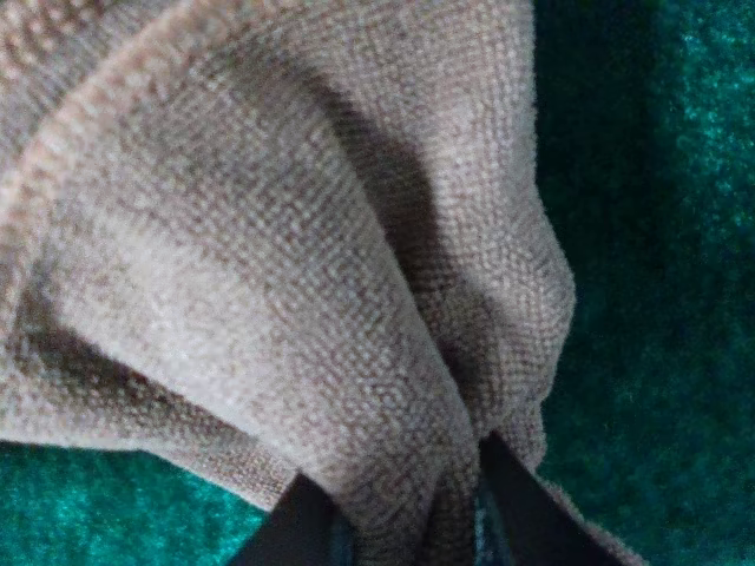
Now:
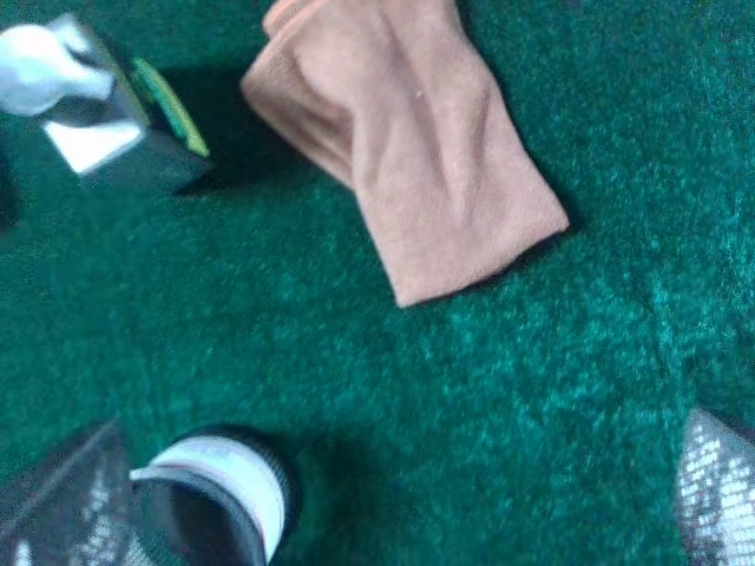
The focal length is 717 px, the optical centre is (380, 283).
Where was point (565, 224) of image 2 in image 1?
out of view
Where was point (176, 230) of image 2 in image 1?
out of view
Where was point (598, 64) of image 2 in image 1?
out of view
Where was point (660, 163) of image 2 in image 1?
out of view
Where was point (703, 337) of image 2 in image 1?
out of view
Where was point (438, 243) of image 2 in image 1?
out of view
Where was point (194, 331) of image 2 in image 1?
out of view
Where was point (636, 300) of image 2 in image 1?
out of view
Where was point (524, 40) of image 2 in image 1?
[694, 163]
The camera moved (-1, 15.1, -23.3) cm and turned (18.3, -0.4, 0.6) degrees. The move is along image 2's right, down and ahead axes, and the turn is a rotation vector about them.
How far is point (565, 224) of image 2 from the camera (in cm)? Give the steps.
Match in image 1: out of view, so can't triangulate
Depth ≈ 36.4 cm
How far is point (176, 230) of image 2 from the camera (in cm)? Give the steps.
Match in image 1: out of view, so can't triangulate
Depth ≈ 39.6 cm
